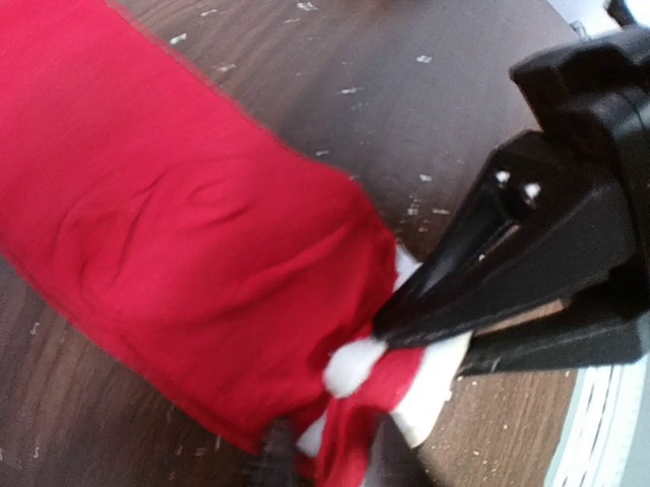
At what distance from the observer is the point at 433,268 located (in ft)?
0.337

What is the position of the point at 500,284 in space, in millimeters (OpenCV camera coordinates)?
(38, 7, 72)

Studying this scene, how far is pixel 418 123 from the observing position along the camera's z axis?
0.147m

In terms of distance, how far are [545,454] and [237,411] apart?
0.170 meters

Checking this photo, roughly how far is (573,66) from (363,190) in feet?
0.277

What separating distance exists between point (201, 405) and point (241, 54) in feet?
0.420

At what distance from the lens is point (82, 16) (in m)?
0.088

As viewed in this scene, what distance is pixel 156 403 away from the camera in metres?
0.085

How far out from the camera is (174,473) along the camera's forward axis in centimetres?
8.1

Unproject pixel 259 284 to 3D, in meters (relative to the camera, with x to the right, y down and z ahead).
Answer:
(-0.021, 0.009, 0.095)

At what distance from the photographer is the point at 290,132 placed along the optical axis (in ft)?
0.393

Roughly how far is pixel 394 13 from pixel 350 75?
71 mm

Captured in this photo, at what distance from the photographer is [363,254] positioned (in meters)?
0.109

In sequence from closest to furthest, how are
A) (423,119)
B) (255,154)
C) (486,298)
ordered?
(486,298) < (255,154) < (423,119)

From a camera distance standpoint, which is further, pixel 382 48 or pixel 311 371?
pixel 382 48

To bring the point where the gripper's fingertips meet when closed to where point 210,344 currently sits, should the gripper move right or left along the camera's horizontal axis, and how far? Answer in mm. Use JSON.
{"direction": "left", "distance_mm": 35}

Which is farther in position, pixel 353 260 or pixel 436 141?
pixel 436 141

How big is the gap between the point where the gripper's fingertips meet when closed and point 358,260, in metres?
0.053

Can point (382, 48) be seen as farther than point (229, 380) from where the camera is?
Yes

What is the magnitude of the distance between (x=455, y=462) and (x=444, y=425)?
2.0 cm

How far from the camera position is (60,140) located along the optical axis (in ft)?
0.262

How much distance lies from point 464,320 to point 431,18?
0.638 ft

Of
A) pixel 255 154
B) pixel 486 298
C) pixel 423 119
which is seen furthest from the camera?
pixel 423 119

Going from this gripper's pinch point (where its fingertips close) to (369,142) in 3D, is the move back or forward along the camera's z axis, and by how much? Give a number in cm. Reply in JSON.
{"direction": "forward", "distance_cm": 4.0}

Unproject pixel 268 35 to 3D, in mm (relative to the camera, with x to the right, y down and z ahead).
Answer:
(-28, -94, 125)

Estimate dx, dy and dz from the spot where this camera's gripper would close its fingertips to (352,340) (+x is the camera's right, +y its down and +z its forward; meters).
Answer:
(0.005, -0.027, 0.005)

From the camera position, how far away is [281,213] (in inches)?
3.99
